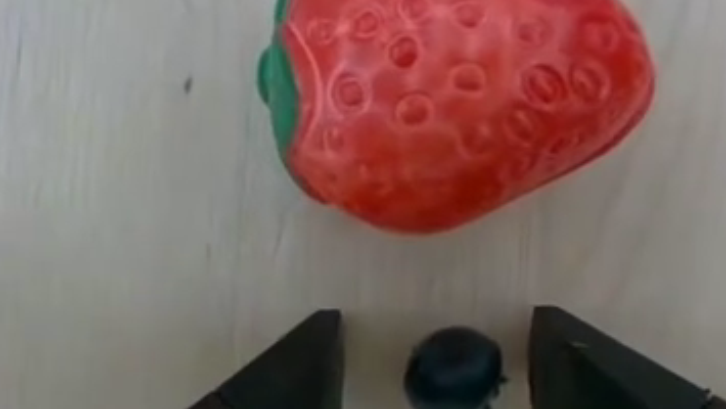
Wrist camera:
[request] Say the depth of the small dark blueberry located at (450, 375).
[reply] Close to 9.9 cm.
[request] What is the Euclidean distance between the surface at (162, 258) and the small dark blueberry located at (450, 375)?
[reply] Roughly 4.7 cm.
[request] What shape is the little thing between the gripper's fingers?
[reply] Round, like a ball
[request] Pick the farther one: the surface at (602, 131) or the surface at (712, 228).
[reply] Probably the surface at (712, 228).
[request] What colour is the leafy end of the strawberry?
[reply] It is green.
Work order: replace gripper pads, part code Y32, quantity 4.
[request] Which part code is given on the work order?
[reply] Y32
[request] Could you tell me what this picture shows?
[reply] A red toy-like strawberry with a green top lies on a pale surface, with a small dark round object between two black gripper fingers at the bottom.
